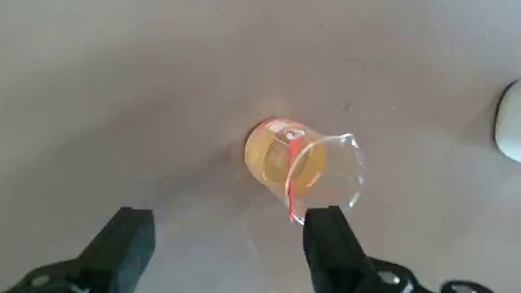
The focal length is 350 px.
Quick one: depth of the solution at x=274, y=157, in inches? Somewhere near 12.0 in.
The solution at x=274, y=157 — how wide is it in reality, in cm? The solution at x=274, y=157: about 7.7 cm.
